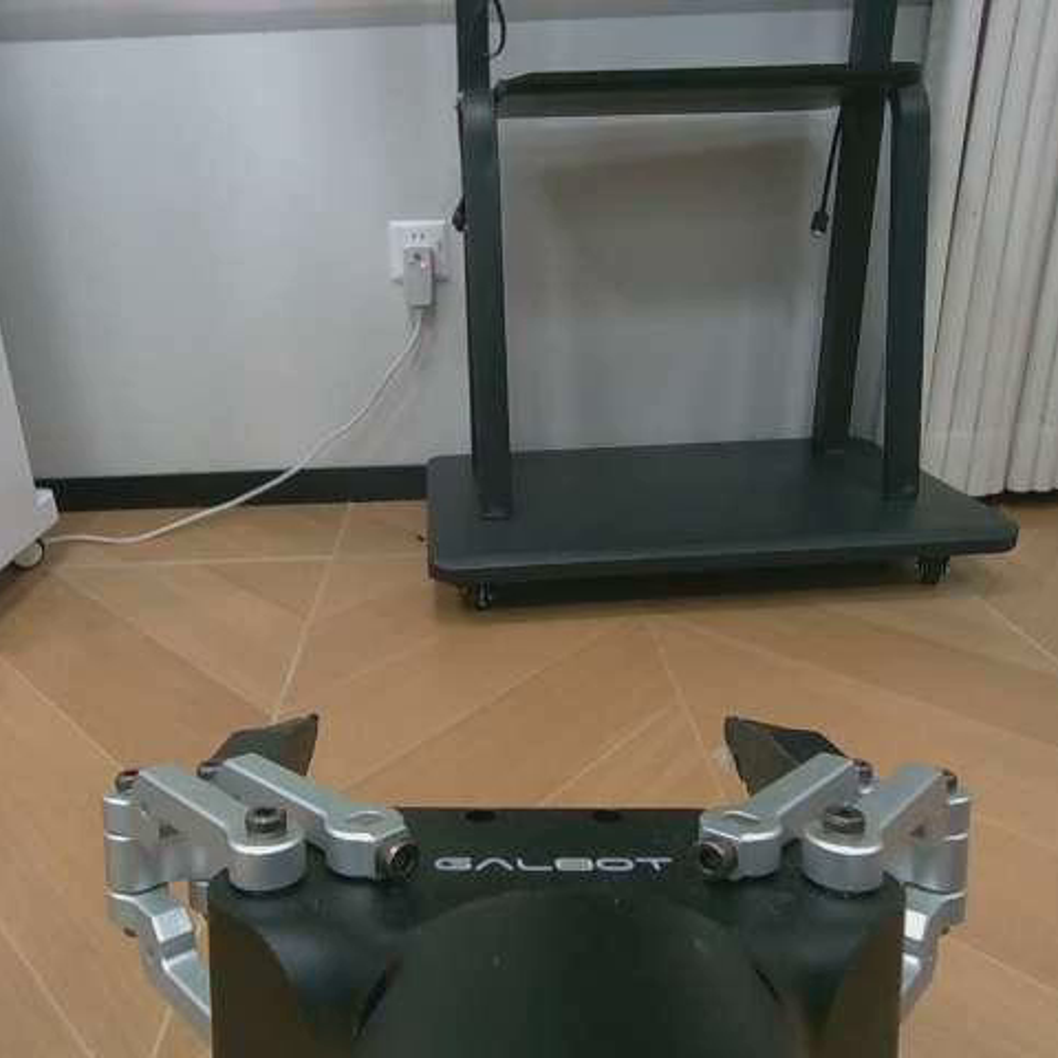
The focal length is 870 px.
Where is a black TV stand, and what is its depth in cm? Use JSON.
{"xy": [827, 497], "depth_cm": 112.4}
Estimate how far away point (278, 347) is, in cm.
135.2
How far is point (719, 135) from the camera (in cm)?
124.8
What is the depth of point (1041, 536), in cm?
120.6
